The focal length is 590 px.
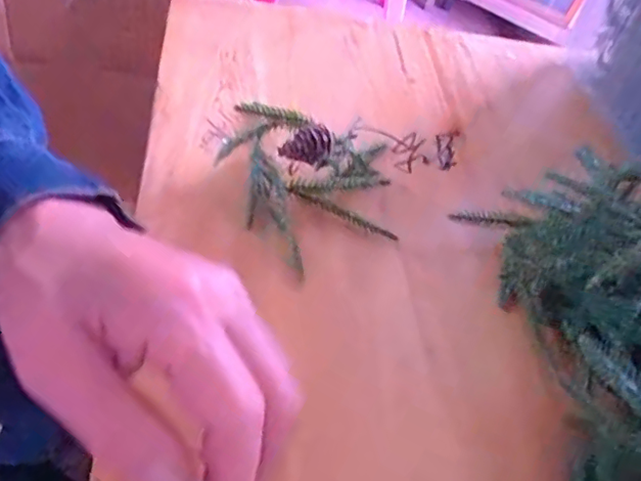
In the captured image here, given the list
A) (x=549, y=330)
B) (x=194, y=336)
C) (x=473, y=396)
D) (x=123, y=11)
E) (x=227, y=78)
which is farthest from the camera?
(x=123, y=11)

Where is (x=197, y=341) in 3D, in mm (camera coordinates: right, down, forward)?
(-36, 30, 172)

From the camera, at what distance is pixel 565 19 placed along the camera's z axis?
5.413 feet

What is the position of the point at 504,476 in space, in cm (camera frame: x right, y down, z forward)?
(9.1, 11.6, 29.3)

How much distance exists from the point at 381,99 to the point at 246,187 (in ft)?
0.53

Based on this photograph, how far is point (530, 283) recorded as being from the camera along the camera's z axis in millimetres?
352

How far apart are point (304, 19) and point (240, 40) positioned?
76 millimetres

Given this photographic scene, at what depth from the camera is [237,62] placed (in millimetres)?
462

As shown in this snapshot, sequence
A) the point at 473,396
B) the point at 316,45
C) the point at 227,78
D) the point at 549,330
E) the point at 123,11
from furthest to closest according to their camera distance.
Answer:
the point at 123,11 > the point at 316,45 > the point at 227,78 > the point at 549,330 > the point at 473,396

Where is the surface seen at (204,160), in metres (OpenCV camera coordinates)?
(-0.078, -0.054, 0.392)

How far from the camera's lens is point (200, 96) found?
43.3 centimetres

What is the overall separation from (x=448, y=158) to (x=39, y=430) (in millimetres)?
349

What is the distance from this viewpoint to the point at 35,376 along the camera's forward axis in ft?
0.59

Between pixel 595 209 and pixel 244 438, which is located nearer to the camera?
pixel 244 438

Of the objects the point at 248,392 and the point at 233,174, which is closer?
the point at 248,392

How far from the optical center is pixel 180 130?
16.05 inches

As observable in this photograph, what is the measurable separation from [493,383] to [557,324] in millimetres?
58

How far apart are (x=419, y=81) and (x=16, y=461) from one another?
415 mm

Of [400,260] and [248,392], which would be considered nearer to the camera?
[248,392]

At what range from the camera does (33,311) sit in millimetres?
184

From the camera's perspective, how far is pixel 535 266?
0.35 m

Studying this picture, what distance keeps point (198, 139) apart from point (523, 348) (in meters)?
0.25

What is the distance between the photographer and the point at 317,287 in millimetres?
347
